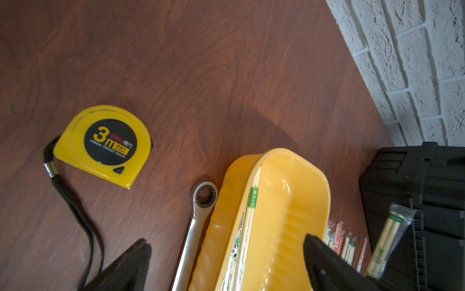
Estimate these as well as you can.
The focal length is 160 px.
The three-part move needed to put the fingertips on the yellow tape measure located at <100, 146> is 100 millimeters left, 32 millimeters up and 50 millimeters forward.
From the fingertips, the distance to the silver wrench located at <198, 222> comes to 107 millimeters.
